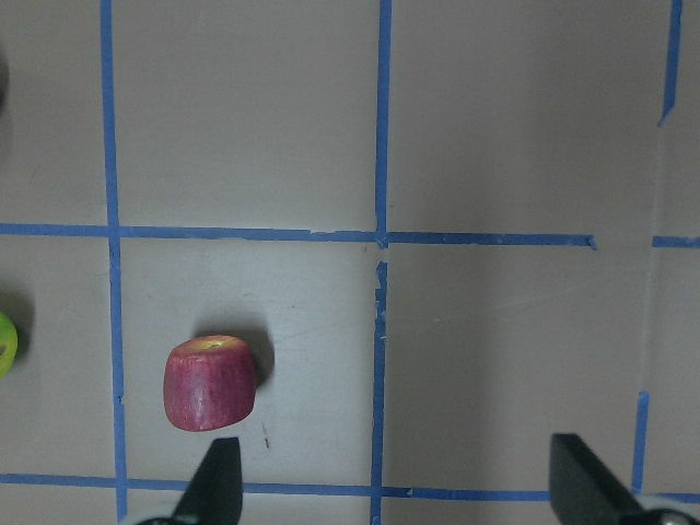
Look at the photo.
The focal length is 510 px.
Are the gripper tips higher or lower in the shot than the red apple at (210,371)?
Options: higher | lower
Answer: lower
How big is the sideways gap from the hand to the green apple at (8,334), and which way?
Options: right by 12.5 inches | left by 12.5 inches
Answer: left by 12.5 inches
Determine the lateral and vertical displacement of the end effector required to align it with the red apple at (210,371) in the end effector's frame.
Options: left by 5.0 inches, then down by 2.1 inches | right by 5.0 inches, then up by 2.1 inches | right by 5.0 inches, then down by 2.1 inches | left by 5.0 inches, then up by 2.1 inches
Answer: left by 5.0 inches, then down by 2.1 inches
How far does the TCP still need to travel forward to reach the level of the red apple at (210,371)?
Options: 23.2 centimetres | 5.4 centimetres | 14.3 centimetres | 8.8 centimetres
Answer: 23.2 centimetres
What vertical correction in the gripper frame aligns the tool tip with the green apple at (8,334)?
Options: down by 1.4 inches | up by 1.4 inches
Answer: down by 1.4 inches
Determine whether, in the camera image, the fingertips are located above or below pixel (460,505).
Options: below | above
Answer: above
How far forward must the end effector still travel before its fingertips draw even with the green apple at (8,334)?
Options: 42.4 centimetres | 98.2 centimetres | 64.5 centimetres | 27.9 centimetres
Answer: 27.9 centimetres
